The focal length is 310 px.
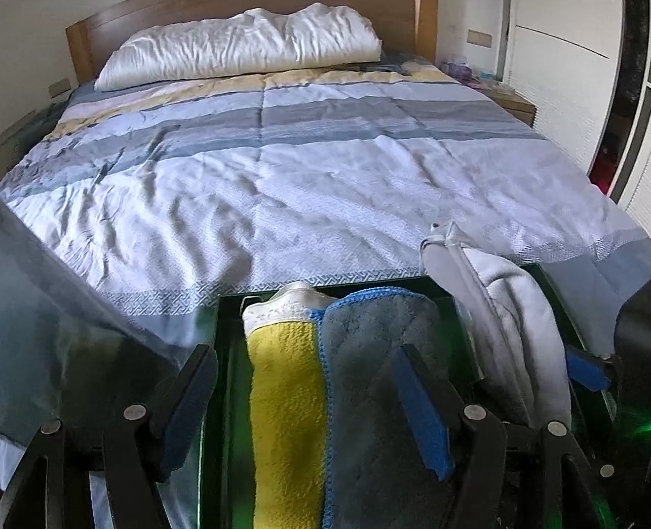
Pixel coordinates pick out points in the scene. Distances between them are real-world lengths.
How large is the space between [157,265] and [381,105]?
23.49 inches

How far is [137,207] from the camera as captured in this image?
0.376 meters

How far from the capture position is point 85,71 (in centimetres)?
101.3

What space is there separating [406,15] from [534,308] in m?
1.557

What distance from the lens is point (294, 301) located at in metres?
0.212

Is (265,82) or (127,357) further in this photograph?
(265,82)

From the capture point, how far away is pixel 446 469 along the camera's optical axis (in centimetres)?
6.2

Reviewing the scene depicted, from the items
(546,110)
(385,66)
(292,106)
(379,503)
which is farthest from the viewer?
(546,110)

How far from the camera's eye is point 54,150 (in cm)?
65.6

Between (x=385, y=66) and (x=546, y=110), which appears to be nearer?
(x=385, y=66)

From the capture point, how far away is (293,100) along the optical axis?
0.711m

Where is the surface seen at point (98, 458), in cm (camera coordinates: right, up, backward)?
(-5.9, -5.2, -5.5)

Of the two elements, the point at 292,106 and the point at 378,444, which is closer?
the point at 378,444

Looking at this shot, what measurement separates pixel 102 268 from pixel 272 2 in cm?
137.7

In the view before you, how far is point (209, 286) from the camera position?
273 millimetres

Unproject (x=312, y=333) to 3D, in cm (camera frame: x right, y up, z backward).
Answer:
(-0.8, -4.3, -19.6)

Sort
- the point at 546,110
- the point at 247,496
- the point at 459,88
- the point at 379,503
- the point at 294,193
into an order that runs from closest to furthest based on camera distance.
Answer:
the point at 379,503 < the point at 247,496 < the point at 294,193 < the point at 459,88 < the point at 546,110

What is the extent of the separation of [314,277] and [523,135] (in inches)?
24.58

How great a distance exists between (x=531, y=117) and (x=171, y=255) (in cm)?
169.3

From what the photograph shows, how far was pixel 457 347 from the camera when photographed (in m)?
0.233

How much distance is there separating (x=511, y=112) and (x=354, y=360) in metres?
1.588

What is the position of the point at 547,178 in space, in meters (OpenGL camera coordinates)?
(0.390, 0.150, -0.431)

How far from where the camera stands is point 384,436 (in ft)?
0.441
